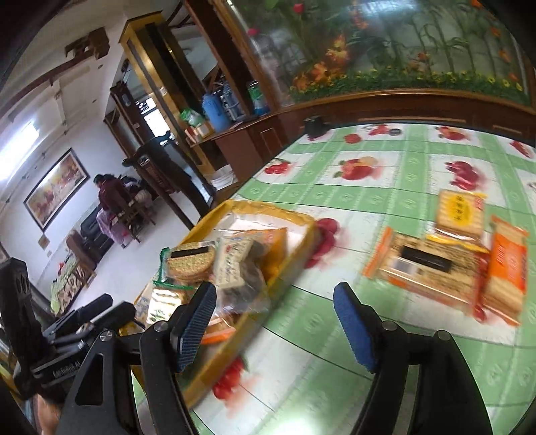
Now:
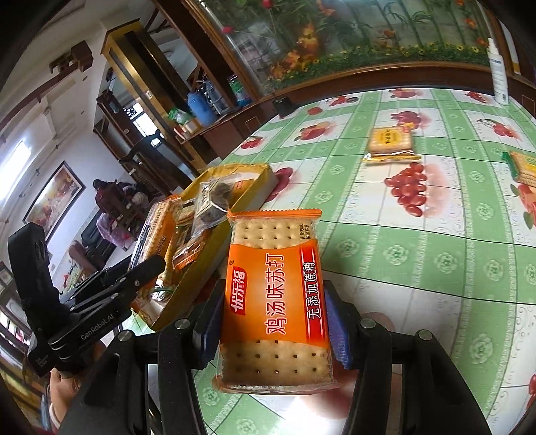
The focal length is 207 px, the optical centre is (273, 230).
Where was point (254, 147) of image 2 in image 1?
[281, 174]
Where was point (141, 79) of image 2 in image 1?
[156, 74]
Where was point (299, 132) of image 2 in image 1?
[339, 165]
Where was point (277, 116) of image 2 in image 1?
[305, 136]
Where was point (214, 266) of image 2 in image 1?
[240, 352]
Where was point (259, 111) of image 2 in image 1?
[277, 123]
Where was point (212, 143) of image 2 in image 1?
[223, 149]
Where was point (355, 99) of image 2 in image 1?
[399, 131]
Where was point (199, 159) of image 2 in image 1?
[207, 163]
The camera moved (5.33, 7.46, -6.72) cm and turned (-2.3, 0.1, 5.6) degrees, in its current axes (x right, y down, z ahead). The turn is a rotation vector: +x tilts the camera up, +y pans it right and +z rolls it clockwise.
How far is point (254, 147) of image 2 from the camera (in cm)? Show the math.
Same point in image 1: (281, 174)
Lens distortion: too large to triangulate
Depth by eye ≈ 50.6 cm
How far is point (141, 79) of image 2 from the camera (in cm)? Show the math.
Same point in image 1: (156, 74)
Lens distortion: too large to triangulate
Depth by eye ≈ 134.4 cm
